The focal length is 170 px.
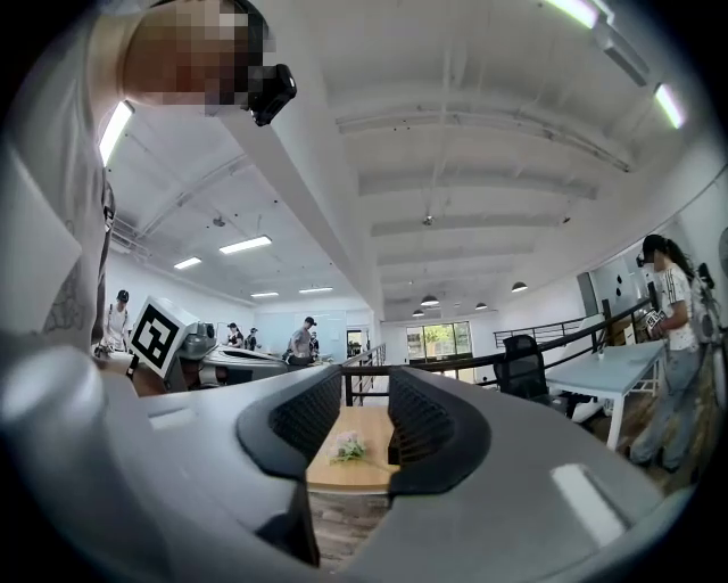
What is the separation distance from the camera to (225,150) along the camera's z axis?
150.1cm

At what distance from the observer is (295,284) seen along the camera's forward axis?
6.571 meters

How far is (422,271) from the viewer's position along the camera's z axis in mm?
5916

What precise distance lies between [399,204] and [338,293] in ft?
13.651

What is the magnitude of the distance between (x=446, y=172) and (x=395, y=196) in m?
1.012

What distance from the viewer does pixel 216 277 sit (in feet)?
16.271

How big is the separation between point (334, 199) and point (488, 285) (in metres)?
7.443

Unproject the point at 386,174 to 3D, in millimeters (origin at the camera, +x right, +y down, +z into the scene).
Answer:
(374, -1833, 2549)

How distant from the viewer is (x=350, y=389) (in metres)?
1.402

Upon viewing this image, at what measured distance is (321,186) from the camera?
1291 millimetres

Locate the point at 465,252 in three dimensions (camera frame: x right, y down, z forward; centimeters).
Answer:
(319.1, -103.4, 485.3)

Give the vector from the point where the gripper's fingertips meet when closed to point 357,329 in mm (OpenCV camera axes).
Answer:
(-208, 1564, 6025)

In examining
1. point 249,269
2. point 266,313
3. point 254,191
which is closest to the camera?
point 254,191

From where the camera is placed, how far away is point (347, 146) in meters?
2.012

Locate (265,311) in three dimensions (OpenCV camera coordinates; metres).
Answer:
(-3.904, 1.041, 6.257)

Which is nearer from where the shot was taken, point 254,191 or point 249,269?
point 254,191

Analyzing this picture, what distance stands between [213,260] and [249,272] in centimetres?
132.8

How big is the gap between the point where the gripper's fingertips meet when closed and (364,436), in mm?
940

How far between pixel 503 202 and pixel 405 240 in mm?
2518

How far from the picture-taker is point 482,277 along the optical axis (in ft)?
20.475

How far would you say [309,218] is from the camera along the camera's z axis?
132.4cm

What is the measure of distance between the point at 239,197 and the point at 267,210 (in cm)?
60.1

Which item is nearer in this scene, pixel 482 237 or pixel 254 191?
pixel 254 191

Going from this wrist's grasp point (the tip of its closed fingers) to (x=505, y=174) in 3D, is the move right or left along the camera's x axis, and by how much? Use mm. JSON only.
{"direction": "right", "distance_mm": 2567}

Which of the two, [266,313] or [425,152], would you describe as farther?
[266,313]

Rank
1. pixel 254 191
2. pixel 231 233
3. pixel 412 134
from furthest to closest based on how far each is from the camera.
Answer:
pixel 231 233
pixel 254 191
pixel 412 134

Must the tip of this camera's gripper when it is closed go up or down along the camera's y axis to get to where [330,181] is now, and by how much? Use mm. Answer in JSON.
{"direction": "up", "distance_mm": 1041}
